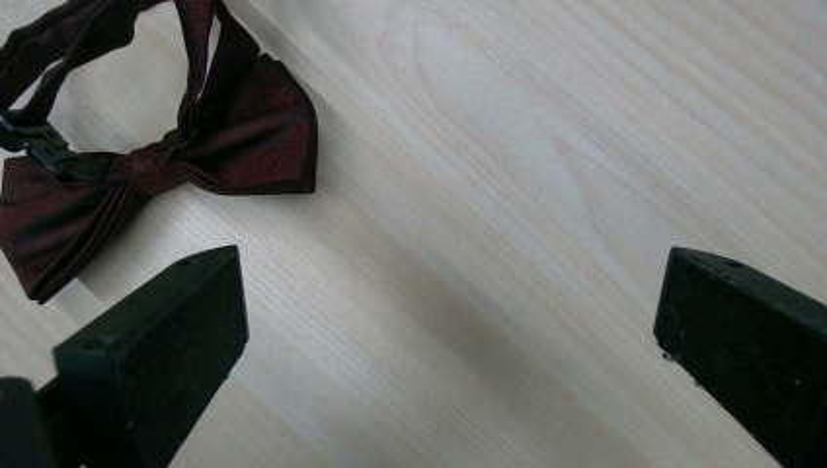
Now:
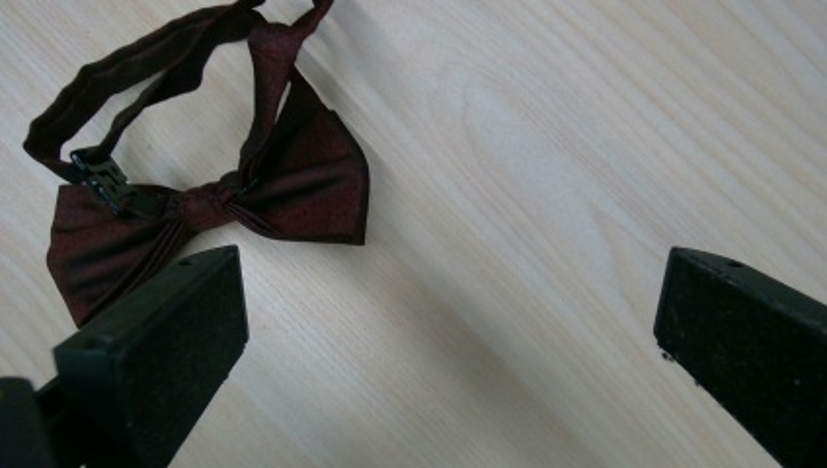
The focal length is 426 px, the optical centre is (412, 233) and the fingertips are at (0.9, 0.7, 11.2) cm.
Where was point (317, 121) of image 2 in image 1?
[261, 72]
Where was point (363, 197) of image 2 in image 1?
[311, 143]
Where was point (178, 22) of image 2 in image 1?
out of view
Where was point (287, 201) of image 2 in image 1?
[236, 155]
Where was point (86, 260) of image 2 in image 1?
[35, 230]
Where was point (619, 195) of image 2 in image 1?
[585, 126]
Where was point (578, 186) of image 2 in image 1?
[540, 119]
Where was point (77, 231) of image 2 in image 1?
[23, 202]
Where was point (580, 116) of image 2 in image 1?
[538, 45]
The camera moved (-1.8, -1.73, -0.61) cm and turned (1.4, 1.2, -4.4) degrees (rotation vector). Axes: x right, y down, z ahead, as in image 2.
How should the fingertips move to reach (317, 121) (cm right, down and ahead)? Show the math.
In image 1: (261, 72)
Lens distortion: small
With the camera's turn undone = (261, 72) rotated by (-1.4, -1.2, 4.4) degrees = (265, 71)
Parallax in x = 265 - 317 = -52 px
Pixels from centre = 265 - 412 = -147 px
Depth = (focal length · move right - pixels from centre · move ahead) / parallax = (426 · (-1.8) - (-147) · (-0.61)) / (-52) = (-766.8 - 89.67) / (-52) = -856.47 / (-52) = 16.5 cm
Right of the camera = (x - centre x) · depth / focal length = (317 - 412) · 16.5 / 426 = -3.7 cm
Down from the camera = (y - centre y) · depth / focal length = (121 - 233) · 16.5 / 426 = -4.3 cm
From the fingertips = (right, down, depth) - fingertips = (-3.7, -4.3, 16.5) - (0.9, 0.7, 11.2) = (-4.6, -5.0, 5.3) cm
Would closing now pinch that exact spot? no
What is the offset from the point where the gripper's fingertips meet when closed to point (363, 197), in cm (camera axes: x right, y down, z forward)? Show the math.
In image 1: (311, 143)
Lens distortion: small
With the camera's turn undone = (311, 143) rotated by (-1.4, -1.2, 4.4) degrees = (309, 146)
Parallax in x = 309 - 363 = -54 px
Pixels from centre = 309 - 412 = -103 px
Depth = (focal length · move right - pixels from centre · move ahead) / parallax = (426 · (-1.8) - (-103) · (-0.61)) / (-54) = (-766.8 - 62.83) / (-54) = -829.63 / (-54) = 15.4 cm
Right of the camera = (x - centre x) · depth / focal length = (363 - 412) · 15.4 / 426 = -1.8 cm
Down from the camera = (y - centre y) · depth / focal length = (197 - 233) · 15.4 / 426 = -1.3 cm
From the fingertips = (right, down, depth) - fingertips = (-1.8, -1.3, 15.4) - (0.9, 0.7, 11.2) = (-2.7, -2.0, 4.2) cm
Would closing now pinch that exact spot? no
